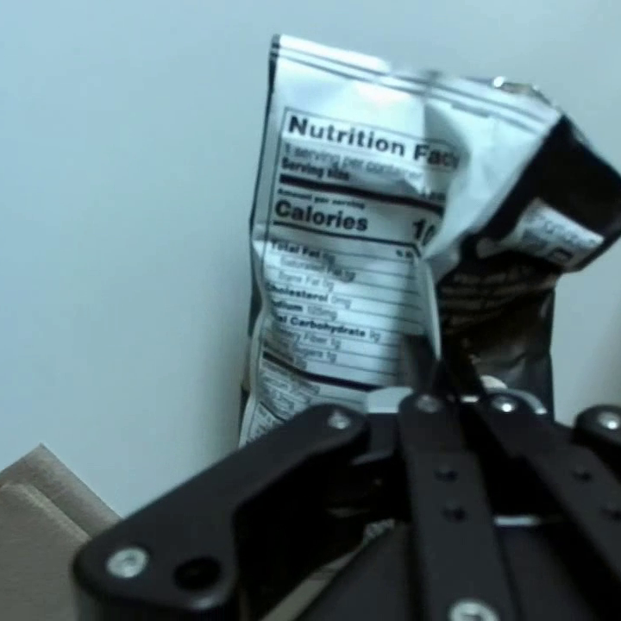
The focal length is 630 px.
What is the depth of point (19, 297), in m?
0.20
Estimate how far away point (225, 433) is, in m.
0.23
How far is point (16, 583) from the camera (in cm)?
24.2
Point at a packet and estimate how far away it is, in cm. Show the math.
Position in the image: (440, 197)
Edges: (250, 238), (558, 276)
Apparent span = sqrt((558 - 250)^2 + (276 - 238)^2) = 310 px
Physical span ≈ 7.3 cm
Distance = focal length * physical span / apparent span = 630 * 7.3 / 310 = 14.8 cm
